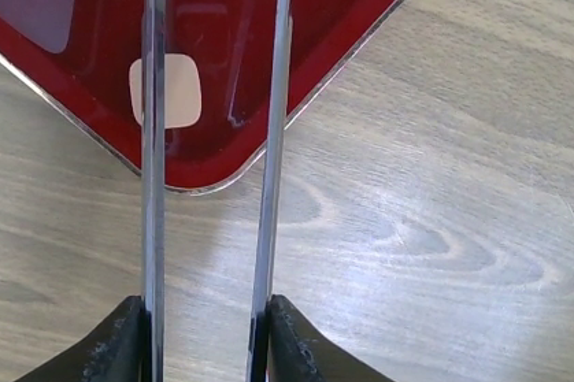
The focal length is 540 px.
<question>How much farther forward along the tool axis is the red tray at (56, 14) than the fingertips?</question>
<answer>Approx. 0.117 metres.</answer>
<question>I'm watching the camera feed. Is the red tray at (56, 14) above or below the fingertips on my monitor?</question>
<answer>The red tray at (56, 14) appears above the fingertips in the shot.</answer>
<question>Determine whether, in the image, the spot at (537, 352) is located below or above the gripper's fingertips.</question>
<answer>In the image, the spot at (537, 352) is below the gripper's fingertips.</answer>
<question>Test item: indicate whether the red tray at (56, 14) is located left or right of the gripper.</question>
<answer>From what I can see, left.</answer>
